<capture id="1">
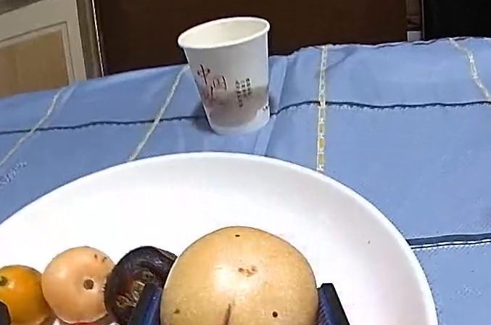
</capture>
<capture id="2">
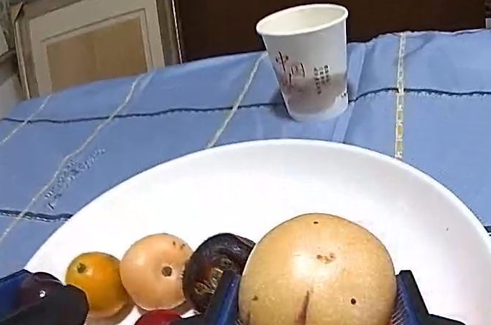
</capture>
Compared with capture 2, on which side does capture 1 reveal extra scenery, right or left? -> Right
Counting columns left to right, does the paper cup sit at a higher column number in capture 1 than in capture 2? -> No
